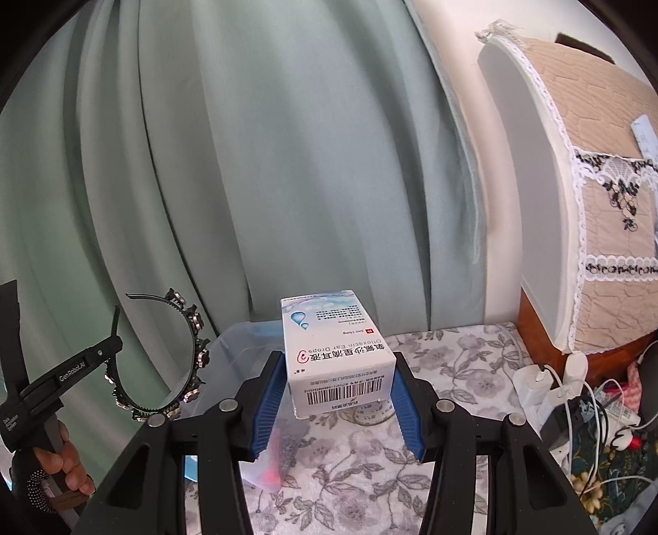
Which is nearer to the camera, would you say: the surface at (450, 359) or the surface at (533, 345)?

The surface at (533, 345)

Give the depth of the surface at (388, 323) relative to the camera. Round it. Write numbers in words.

Fifty-four centimetres

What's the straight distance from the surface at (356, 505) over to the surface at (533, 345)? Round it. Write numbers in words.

Forty-one centimetres

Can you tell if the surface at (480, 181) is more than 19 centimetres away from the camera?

Yes

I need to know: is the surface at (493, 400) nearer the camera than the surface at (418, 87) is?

No

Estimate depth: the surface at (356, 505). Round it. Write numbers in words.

Twenty-six centimetres

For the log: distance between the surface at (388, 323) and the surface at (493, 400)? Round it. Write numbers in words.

Twenty-eight centimetres

